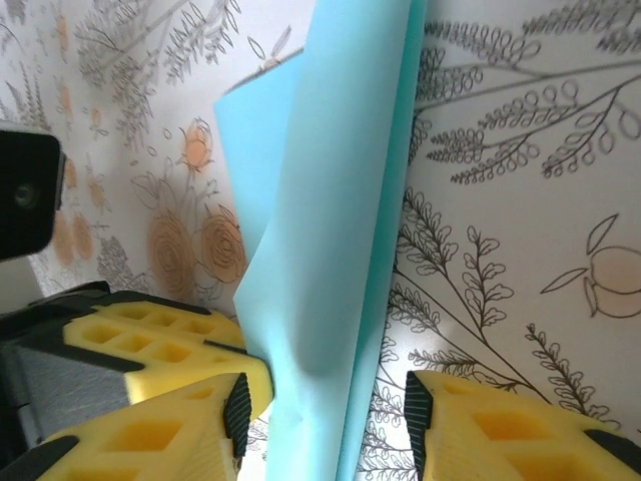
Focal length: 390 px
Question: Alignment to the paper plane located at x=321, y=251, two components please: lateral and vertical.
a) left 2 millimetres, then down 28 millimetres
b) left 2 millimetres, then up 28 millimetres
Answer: b) left 2 millimetres, then up 28 millimetres

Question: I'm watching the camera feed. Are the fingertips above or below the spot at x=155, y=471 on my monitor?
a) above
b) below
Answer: a) above

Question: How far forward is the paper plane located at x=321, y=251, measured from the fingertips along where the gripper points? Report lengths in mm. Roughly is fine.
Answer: 18 millimetres

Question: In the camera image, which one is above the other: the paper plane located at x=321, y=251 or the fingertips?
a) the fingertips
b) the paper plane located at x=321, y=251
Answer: b) the paper plane located at x=321, y=251

